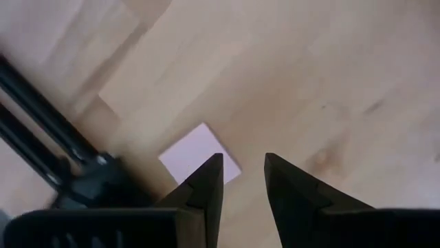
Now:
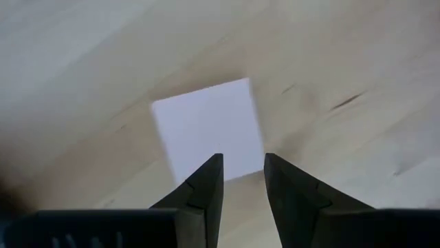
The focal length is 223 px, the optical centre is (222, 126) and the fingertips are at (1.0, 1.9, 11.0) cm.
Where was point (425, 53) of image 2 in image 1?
out of view
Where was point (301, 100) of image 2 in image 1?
[335, 112]
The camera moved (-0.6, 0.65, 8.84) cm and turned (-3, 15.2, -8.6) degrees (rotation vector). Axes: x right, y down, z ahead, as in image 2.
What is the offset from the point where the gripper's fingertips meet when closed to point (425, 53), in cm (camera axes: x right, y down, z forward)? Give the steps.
Match in image 1: out of view, so can't triangulate
Depth by eye ≈ 18.0 cm
Right of the camera ≈ 16.7 cm
Down from the camera ≈ -5.9 cm
Offset = (right, down, depth) − fingertips = (16.7, -5.9, 18.0) − (1.0, 1.9, 11.0) = (15.7, -7.8, 7.0) cm
Between the fingers? no
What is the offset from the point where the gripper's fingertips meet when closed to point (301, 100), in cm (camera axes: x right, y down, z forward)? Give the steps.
Match in image 1: (335, 112)
Lens distortion: small
Corrected for the turn = (335, 112) rotated by (3, -15.2, 8.6) degrees = (270, 113)
Shift in x = 270 − 301 = -31 px
Pixels from centre = 270 − 222 = 48 px
Depth = (focal length × move right − pixels from centre × move ahead) ÷ shift = (223 × (-0.6) − 48 × 8.84) ÷ (-31) = (-133.8 − 424.32) ÷ (-31) = -558.12 ÷ (-31) = 18.0 cm
Right of the camera = (x − centre x) × depth ÷ focal length = (301 − 222) × 18.0 ÷ 223 = 6.4 cm
Down from the camera = (y − centre y) × depth ÷ focal length = (100 − 126) × 18.0 ÷ 223 = -2.1 cm
Offset = (right, down, depth) − fingertips = (6.4, -2.1, 18.0) − (1.0, 1.9, 11.0) = (5.4, -4.0, 7.0) cm
Between the fingers? no
